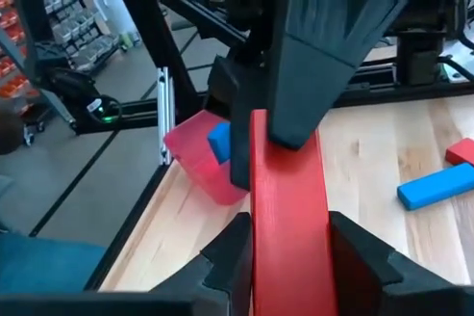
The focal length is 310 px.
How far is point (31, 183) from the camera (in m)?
2.216
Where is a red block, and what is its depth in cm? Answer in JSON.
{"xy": [293, 289], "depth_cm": 8.8}
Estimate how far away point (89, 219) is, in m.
1.740
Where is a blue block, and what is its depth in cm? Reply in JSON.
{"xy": [456, 179], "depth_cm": 30.6}
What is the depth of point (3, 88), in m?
2.415
